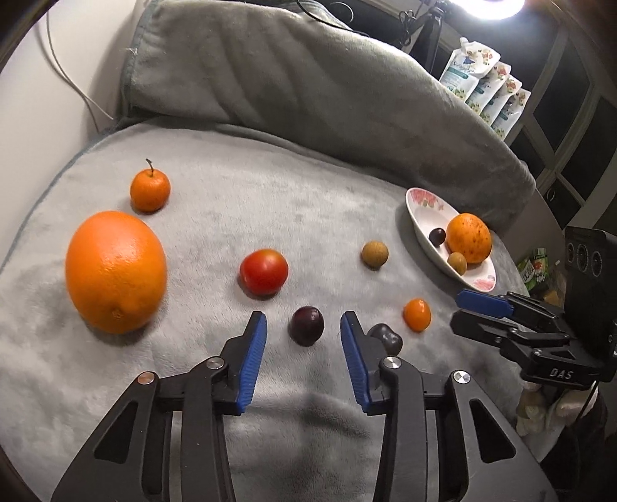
> If two balls were rolled at equal speed straight from the camera, one to the large oval orange fruit near column 114, row 265 and one to the dark round plum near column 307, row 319, which object would be hit later, the large oval orange fruit near column 114, row 265 or the dark round plum?
the dark round plum
> For an observer way out past the dark round plum and the large oval orange fruit near column 114, row 265, facing the camera, which would be the background object, the large oval orange fruit near column 114, row 265 or the dark round plum?
the large oval orange fruit
> Approaching the dark round plum to sweep it over to the large oval orange fruit near column 114, row 265: come at it from the right or left, in camera terms?
right
> Counting pixel columns from the left edge, does the large oval orange fruit near column 114, row 265 come after the middle column?
no
